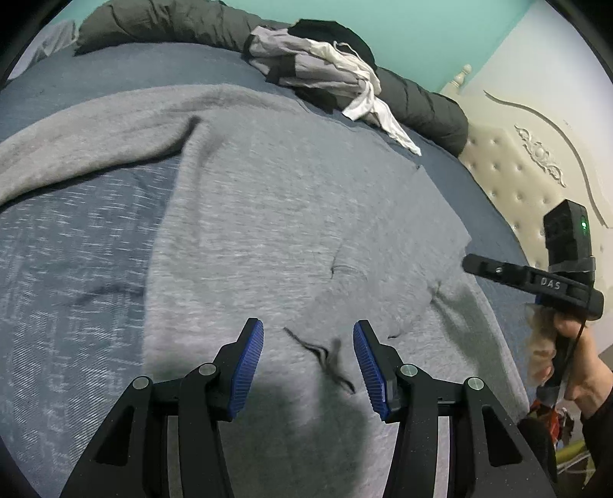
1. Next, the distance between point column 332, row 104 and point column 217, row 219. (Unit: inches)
18 in
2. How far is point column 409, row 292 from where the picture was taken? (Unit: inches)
9 in
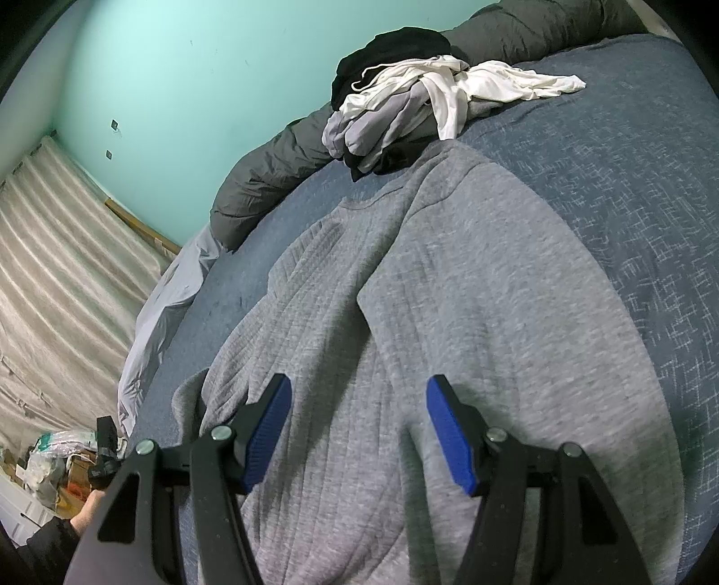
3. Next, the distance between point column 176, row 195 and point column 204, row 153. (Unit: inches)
16 in
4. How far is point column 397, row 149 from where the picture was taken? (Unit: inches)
17 in
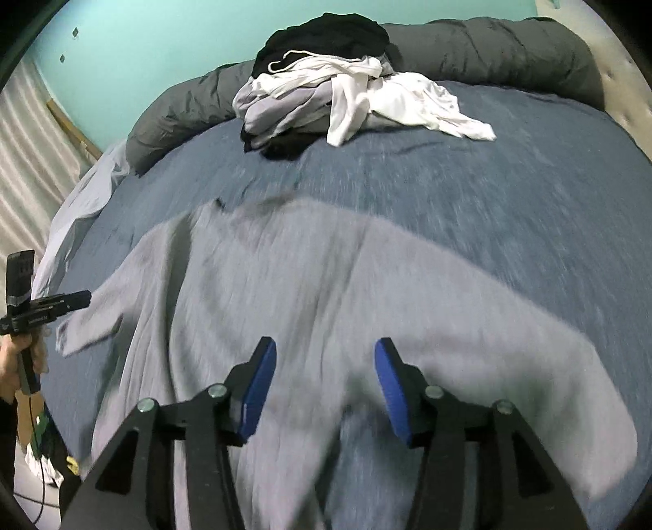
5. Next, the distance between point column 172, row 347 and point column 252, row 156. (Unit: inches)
16 in
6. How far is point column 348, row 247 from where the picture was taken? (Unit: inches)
10 in
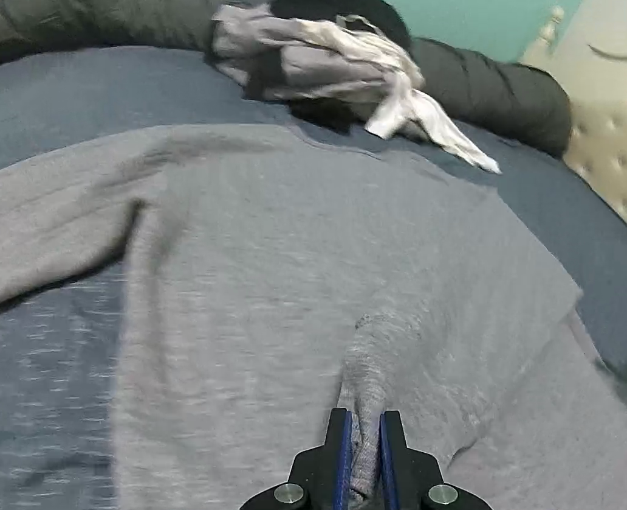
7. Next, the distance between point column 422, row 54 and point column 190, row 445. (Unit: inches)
39 in
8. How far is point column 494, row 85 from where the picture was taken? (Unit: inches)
36 in
